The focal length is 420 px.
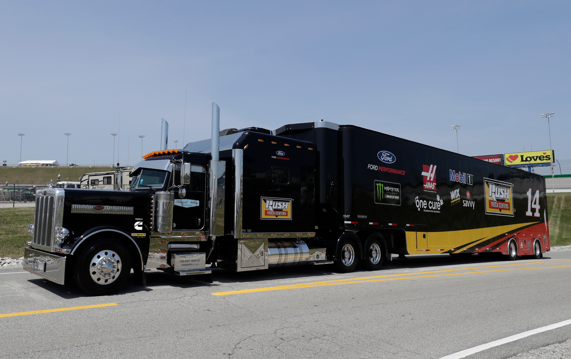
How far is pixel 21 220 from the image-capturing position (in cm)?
1783

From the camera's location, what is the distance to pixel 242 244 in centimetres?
905

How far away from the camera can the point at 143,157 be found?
9.29m

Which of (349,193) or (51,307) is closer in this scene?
(51,307)

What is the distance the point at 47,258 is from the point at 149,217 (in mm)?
1793

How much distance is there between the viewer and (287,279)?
384 inches

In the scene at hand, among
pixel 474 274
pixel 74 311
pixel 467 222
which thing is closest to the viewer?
pixel 74 311

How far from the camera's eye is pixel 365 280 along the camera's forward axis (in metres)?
9.65

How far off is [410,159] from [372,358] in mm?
9335

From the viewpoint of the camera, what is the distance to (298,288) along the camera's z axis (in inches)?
324

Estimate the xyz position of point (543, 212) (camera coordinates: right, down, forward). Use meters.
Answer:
(12.50, 1.60, 20.41)

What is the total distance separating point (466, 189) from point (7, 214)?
19.8 metres

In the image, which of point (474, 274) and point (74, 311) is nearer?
point (74, 311)

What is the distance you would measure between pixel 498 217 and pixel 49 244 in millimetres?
15596

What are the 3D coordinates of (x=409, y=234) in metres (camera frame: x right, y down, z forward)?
(3.72, 1.63, 12.61)

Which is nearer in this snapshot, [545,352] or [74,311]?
[545,352]

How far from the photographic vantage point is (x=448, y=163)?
14.3 meters

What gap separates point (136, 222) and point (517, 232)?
16.2 meters

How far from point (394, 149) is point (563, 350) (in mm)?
8042

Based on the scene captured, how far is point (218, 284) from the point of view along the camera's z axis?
28.1 ft

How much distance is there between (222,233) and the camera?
885 centimetres

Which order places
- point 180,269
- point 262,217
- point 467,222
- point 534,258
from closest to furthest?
point 180,269 < point 262,217 < point 467,222 < point 534,258

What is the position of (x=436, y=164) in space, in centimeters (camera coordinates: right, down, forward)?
(494, -50, 1376)
